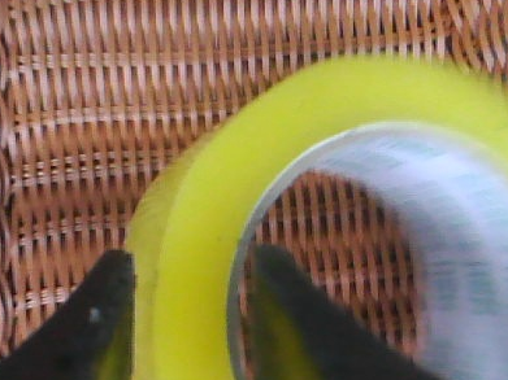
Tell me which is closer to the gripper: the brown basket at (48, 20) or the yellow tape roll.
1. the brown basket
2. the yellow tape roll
2
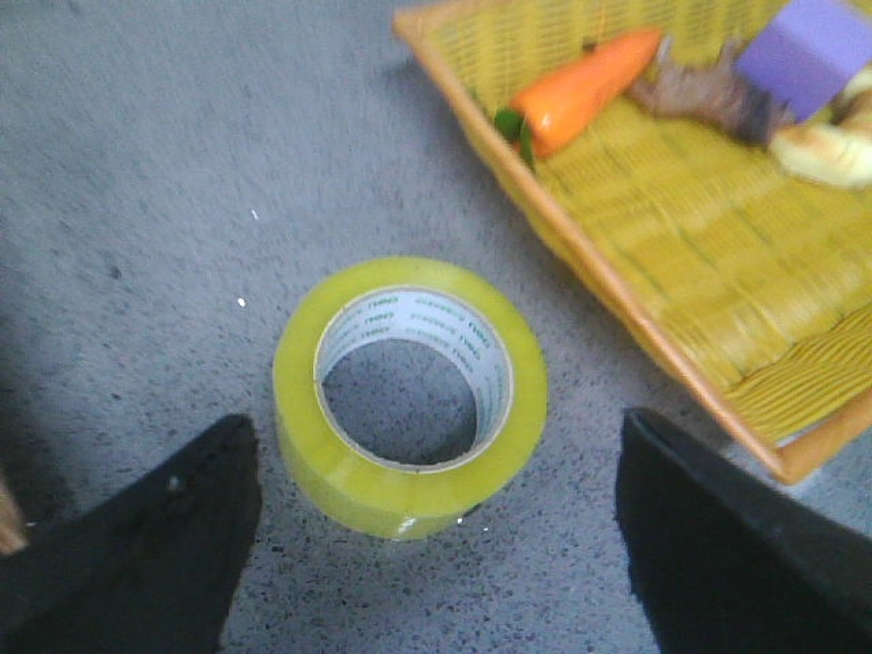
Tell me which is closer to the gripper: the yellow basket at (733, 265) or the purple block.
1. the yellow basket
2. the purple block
1
